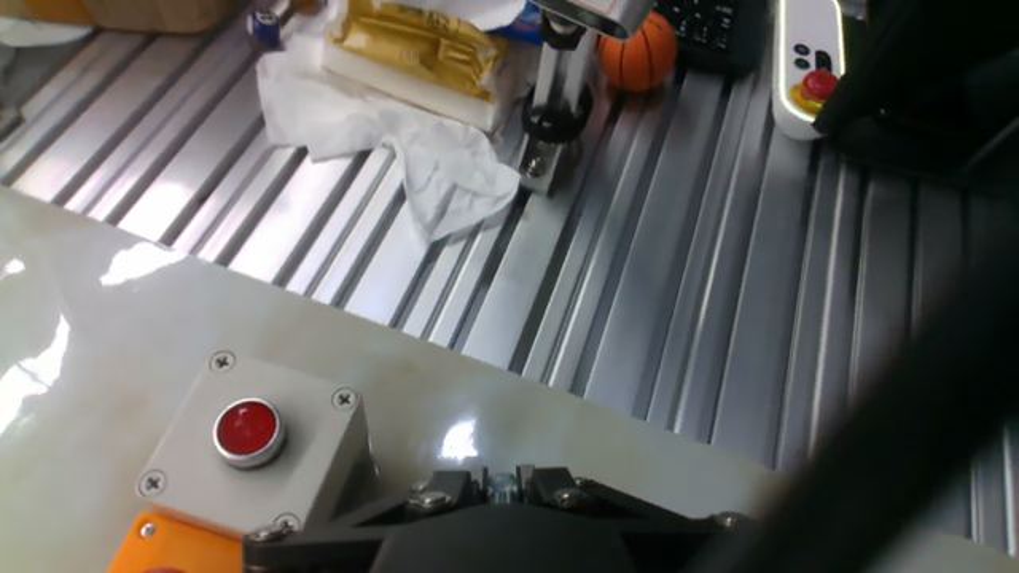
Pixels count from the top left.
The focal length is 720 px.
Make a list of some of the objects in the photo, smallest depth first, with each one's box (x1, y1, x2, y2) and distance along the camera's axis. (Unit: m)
1. white tissue: [256, 35, 519, 240], 0.503 m
2. yellow wipes package: [330, 0, 508, 103], 0.511 m
3. orange mini basketball: [597, 13, 678, 92], 0.549 m
4. white remote control: [772, 0, 845, 140], 0.574 m

